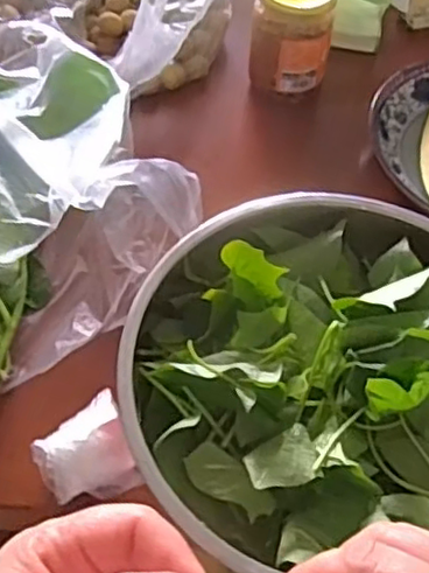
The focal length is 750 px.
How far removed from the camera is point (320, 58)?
0.668 m

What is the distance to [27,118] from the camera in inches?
22.15

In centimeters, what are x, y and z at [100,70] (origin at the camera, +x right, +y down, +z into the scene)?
(-8.8, -16.7, 57.5)

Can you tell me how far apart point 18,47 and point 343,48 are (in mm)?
314

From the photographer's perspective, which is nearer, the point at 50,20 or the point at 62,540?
the point at 62,540

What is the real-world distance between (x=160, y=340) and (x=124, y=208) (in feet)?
0.447

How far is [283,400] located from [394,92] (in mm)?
357

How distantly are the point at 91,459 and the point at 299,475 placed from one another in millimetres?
139

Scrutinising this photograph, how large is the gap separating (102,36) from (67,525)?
55.5 centimetres

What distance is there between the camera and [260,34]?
2.169 ft

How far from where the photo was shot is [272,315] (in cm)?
47.9

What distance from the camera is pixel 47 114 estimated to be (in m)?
0.568

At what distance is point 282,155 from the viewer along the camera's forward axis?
0.697 meters

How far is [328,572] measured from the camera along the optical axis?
25.2cm

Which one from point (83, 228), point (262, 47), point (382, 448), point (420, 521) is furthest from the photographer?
point (262, 47)

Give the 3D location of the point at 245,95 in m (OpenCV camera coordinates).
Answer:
(0.031, -0.192, 0.741)

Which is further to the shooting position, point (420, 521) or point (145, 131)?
point (145, 131)

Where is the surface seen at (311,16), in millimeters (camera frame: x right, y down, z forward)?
(84, -233, 631)

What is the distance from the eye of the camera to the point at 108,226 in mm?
590

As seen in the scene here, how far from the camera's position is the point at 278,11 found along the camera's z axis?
636 mm

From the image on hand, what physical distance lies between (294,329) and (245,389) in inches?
2.42

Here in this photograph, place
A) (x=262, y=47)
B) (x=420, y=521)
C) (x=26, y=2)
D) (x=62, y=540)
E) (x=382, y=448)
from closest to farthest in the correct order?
(x=62, y=540) < (x=420, y=521) < (x=382, y=448) < (x=262, y=47) < (x=26, y=2)

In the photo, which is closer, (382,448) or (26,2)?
(382,448)
